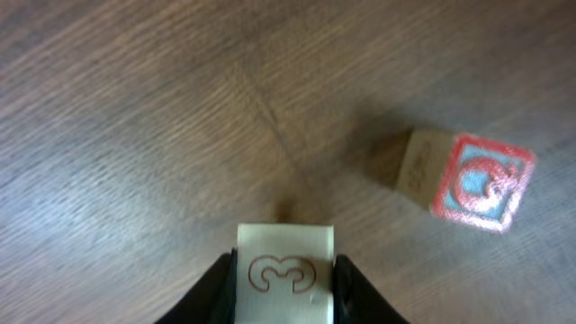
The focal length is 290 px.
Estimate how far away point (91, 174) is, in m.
0.122
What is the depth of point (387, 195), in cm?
12.8
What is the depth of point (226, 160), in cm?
12.3
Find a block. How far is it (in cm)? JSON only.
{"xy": [464, 175], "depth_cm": 9.7}
